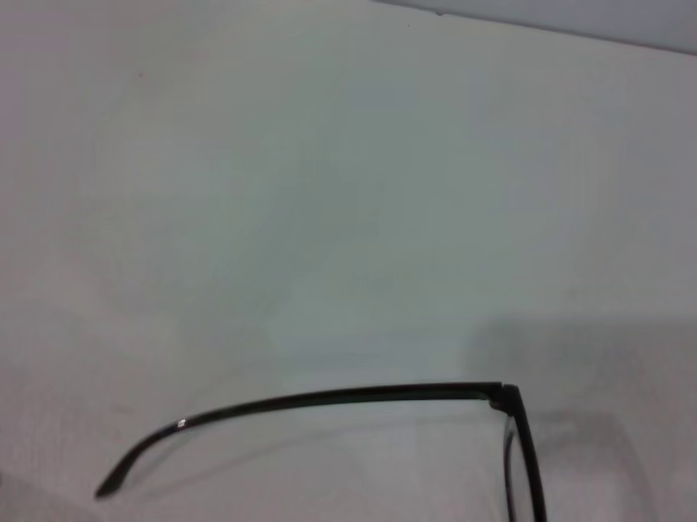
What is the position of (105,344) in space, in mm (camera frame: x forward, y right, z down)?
(295, -111, 36)

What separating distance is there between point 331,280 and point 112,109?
0.179 meters

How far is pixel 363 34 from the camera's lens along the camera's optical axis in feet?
1.209

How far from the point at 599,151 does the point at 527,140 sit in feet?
0.109

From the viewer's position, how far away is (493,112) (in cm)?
33.2

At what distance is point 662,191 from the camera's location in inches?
11.75

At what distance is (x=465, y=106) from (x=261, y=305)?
14.4 cm

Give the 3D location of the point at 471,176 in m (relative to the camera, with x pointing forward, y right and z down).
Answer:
(0.313, 0.055, -0.041)

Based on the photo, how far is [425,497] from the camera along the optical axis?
244 millimetres

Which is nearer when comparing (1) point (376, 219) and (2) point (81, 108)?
(1) point (376, 219)

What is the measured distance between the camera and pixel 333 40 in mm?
368

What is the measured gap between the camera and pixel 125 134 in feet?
1.195

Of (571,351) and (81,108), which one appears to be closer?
(571,351)

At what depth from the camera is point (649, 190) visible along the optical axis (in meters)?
0.299

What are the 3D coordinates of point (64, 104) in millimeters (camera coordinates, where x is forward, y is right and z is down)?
(378, -165, -90)

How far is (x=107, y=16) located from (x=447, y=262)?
0.282 m

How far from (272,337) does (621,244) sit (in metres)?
0.156

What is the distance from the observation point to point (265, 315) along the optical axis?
0.294 metres

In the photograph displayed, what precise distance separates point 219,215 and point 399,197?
9.1cm

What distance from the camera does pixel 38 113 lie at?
37.4 centimetres
